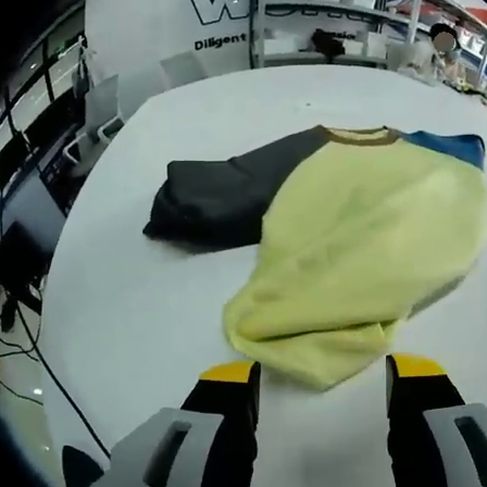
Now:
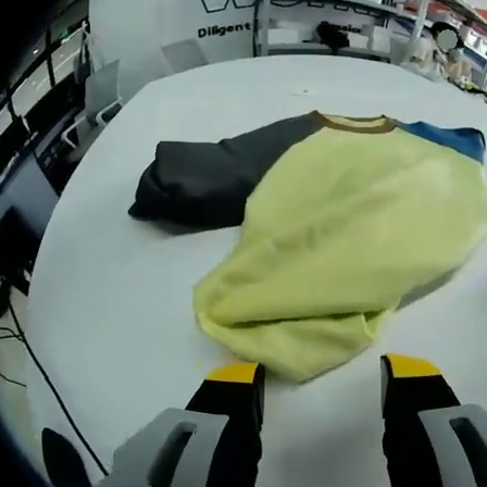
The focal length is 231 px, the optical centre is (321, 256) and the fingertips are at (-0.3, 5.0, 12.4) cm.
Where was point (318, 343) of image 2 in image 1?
[338, 352]
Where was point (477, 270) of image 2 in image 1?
[484, 274]
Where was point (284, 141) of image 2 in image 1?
[292, 158]
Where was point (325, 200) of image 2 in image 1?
[338, 217]
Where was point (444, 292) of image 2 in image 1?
[452, 298]
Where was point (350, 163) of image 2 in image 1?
[358, 178]
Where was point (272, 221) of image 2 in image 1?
[289, 238]
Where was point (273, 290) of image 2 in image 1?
[297, 306]
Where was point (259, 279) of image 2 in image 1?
[284, 296]
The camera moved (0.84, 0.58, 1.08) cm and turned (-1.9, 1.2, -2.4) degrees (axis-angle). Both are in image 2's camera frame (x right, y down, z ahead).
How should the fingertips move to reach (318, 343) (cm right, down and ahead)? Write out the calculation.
Match in image 1: (338, 352)
Lens distortion: too large to triangulate
Depth ~ 13.1 cm
Right of the camera ~ -0.2 cm
Down from the camera ~ 5.2 cm
Offset = (right, down, depth) - fingertips = (-0.2, 5.2, 13.1) - (-0.3, 5.0, 12.4) = (0.1, 0.2, 0.7) cm
Would the fingertips close on that exact spot? maybe
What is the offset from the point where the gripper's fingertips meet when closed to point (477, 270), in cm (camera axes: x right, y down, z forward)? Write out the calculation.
Match in image 1: (484, 274)
Lens distortion: too large to triangulate
Depth ~ 18.4 cm
Right of the camera ~ 14.9 cm
Down from the camera ~ 1.3 cm
Offset = (right, down, depth) - fingertips = (14.9, 1.3, 18.4) - (-0.3, 5.0, 12.4) = (15.2, -3.7, 6.0) cm
Would the fingertips close on that exact spot? no
